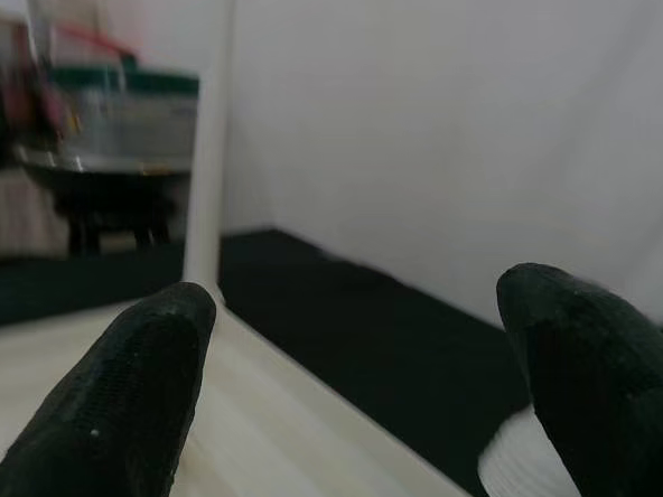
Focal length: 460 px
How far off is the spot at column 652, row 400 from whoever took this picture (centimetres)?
6cm.
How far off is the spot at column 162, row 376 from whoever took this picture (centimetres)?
7cm.
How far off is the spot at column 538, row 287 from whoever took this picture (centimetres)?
9cm.
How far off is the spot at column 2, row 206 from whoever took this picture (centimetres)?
109cm.
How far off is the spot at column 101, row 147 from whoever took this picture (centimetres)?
90cm.
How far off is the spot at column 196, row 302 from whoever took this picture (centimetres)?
9cm.
